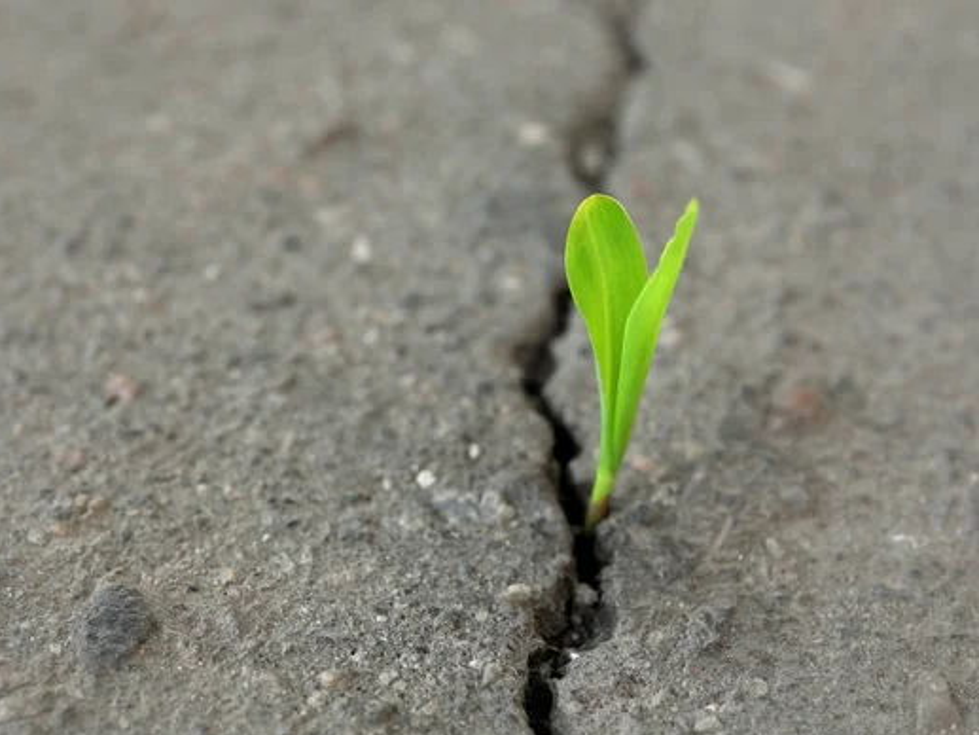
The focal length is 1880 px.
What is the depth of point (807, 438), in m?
0.338
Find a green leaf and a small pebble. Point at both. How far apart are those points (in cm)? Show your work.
Green leaf: at (646, 336), depth ~ 28.9 cm
Small pebble: at (114, 626), depth ~ 29.1 cm
Difference in the image plane ~ 9.4 cm
Depth difference = 29.1 - 28.9 = 0.2 cm
Total distance = sqrt(difference in the image plane**2 + depth difference**2) = sqrt(9.4**2 + 0.2**2) = 9.4 cm
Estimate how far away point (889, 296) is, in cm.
37.5
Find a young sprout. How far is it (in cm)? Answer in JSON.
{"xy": [618, 317], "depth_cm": 29.1}
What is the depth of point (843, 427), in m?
0.341
